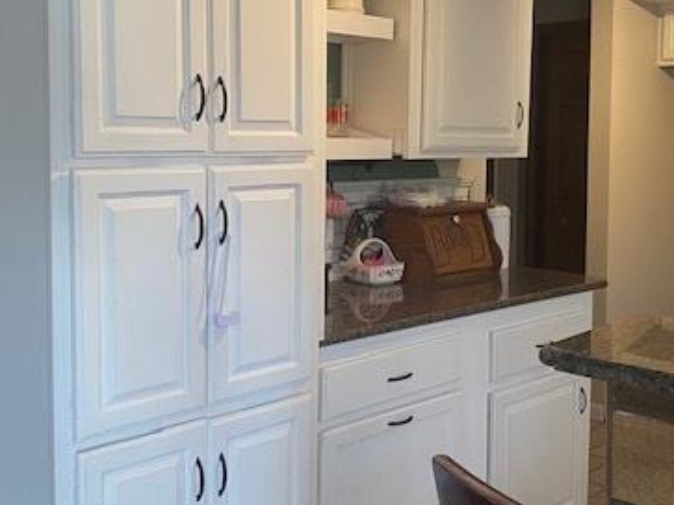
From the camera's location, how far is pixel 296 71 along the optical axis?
6.89 ft

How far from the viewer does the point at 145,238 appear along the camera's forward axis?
6.05 ft

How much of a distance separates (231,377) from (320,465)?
0.40 m

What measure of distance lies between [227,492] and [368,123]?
4.37 feet

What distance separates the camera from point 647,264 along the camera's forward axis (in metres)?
4.65

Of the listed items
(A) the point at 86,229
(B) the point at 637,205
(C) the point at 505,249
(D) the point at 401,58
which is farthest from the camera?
(B) the point at 637,205

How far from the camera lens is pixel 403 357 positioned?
8.04 ft

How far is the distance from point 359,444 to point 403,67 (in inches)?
46.2

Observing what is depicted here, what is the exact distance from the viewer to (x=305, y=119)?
83.9 inches

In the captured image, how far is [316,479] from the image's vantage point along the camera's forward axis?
2.26 m

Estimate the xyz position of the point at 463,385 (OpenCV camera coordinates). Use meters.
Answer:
(0.37, 0.39, 2.66)

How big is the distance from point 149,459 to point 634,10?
3441 mm

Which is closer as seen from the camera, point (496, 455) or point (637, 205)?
point (496, 455)

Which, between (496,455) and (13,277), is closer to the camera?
(13,277)

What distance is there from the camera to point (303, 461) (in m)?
2.22

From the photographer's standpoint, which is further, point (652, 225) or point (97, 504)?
point (652, 225)

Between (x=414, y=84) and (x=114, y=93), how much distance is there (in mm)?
1266

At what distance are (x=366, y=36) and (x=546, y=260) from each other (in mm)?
3092

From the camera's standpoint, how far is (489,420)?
2.77 metres

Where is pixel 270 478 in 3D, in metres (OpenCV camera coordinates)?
(-0.16, 0.53, 2.15)

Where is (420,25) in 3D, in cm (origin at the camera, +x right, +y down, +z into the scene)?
(26, -72, 278)

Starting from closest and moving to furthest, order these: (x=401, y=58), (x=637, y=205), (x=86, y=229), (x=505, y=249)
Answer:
(x=86, y=229) < (x=401, y=58) < (x=505, y=249) < (x=637, y=205)

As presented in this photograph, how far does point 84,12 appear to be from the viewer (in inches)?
67.1
